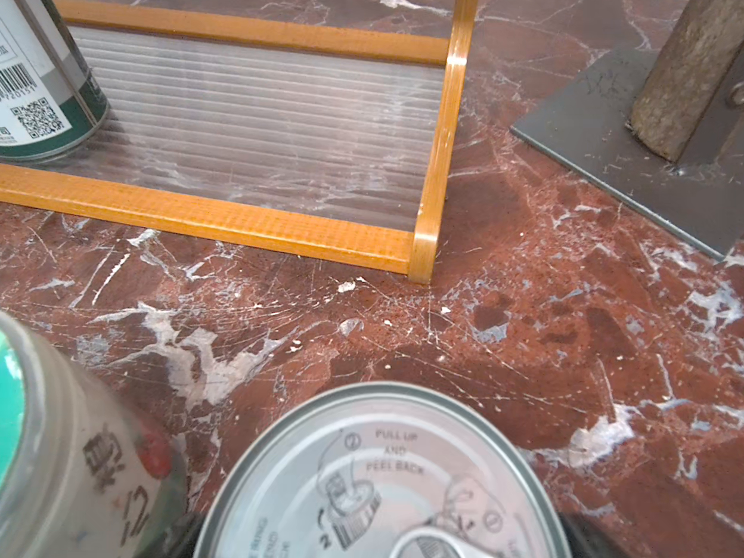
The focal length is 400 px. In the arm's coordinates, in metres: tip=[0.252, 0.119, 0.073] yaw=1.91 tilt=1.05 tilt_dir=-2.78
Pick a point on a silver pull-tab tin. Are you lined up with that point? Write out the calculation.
Silver pull-tab tin: at (377, 528)
Where the gripper would land, going straight down: (382, 529)
Gap right in the image ≈ 0.000 m
Gap up in the image ≈ -0.001 m
Image right, in the arm's axes = (cos(yaw), sin(yaw)) = (cos(1.91), sin(1.91)) = (-0.333, 0.943)
Image up, in the arm's axes = (-sin(yaw), cos(yaw)) = (-0.943, -0.333)
Move = gap right × image right + gap up × image up = 0.000 × (-0.333, 0.943) + (-0.001) × (-0.943, -0.333) = (0.001, 0.000) m
Target = tip + move = (0.252, 0.119) + (0.001, 0.000) = (0.253, 0.119) m
Length of the move = √(0.001² + 0.000²) = 0.001 m
Lined up (within 0.02 m)? 0.001 < 0.02, so yes
